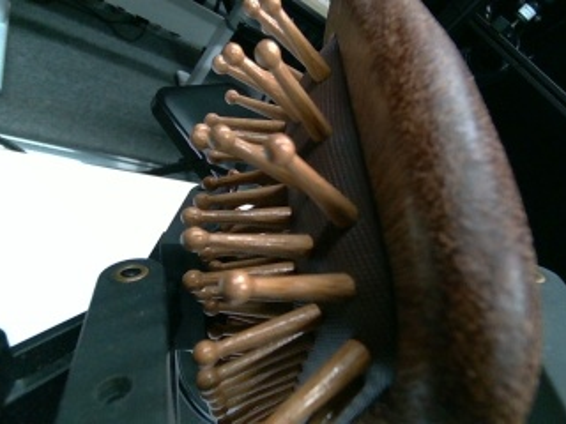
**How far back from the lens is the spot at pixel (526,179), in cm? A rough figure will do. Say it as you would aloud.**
one hundred eighteen centimetres

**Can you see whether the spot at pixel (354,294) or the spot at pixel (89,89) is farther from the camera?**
the spot at pixel (89,89)

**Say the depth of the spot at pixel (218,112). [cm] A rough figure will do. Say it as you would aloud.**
one hundred seven centimetres

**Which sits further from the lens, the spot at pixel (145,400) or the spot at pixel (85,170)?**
the spot at pixel (85,170)

